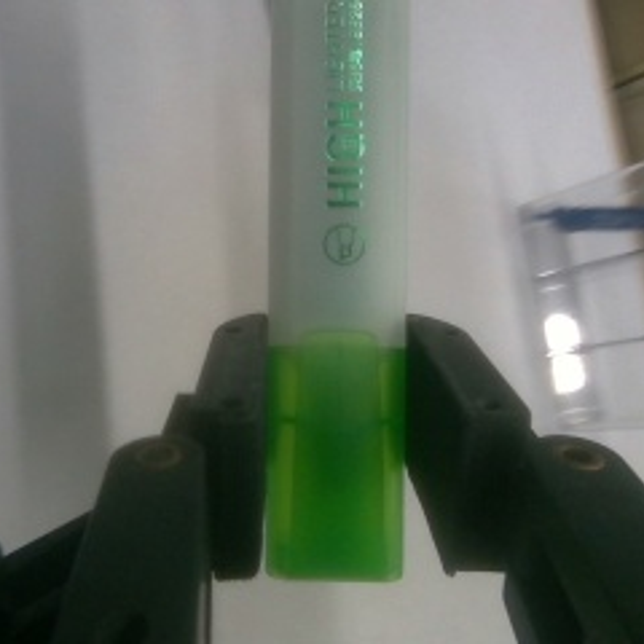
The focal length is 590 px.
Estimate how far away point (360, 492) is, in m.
0.081
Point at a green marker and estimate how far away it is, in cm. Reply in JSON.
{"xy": [336, 275], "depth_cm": 8.1}
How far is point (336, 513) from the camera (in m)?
0.081
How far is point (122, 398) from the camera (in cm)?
14.8
